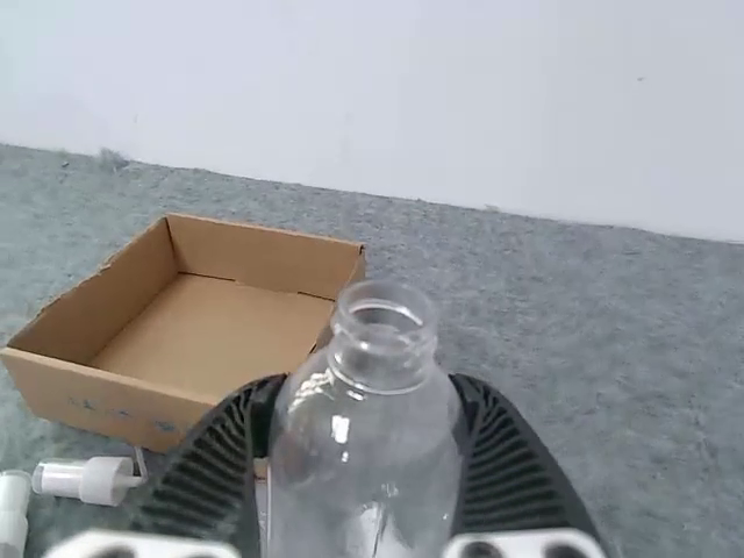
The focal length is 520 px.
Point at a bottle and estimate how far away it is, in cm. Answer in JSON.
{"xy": [367, 424], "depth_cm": 10.8}
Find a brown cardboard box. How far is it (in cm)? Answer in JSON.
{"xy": [207, 307], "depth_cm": 38.6}
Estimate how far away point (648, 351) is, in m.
0.36
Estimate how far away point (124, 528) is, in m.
0.07
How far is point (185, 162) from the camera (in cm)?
56.6
